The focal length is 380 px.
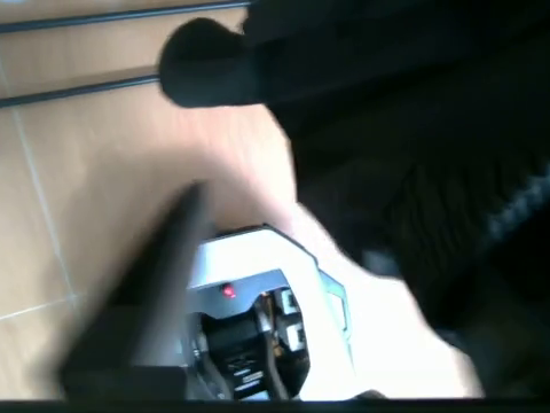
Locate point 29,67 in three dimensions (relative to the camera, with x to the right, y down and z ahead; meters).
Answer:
(-0.598, -0.339, 0.920)

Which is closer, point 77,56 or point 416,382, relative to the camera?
point 77,56

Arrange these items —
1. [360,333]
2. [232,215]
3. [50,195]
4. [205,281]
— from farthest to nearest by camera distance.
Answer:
[360,333]
[232,215]
[50,195]
[205,281]

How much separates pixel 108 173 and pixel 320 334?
2.241 feet

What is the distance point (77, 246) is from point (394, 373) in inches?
43.80

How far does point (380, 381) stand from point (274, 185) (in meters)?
0.792

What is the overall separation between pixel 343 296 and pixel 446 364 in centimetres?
71.2

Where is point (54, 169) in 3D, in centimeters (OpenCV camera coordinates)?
(-55.4, -9.4, 95.1)

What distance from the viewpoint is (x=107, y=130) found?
3.227 ft

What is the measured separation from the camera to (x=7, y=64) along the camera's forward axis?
0.906 meters

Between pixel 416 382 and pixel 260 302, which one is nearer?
pixel 260 302

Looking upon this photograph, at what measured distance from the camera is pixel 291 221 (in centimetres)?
116.7

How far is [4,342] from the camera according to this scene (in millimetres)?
933

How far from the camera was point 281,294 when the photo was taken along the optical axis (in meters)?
0.958

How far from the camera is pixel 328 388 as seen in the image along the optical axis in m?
0.921

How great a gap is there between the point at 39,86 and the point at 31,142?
5.49 inches

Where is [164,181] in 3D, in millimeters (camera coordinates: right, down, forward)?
(-303, -69, 1038)

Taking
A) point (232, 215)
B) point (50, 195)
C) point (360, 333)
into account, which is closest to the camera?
point (50, 195)

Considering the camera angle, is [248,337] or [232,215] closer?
[248,337]

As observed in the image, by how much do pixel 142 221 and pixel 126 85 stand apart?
14.23 inches

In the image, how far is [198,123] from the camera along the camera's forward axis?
3.467ft

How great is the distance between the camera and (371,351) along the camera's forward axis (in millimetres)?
1283

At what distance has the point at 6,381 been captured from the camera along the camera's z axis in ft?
3.062
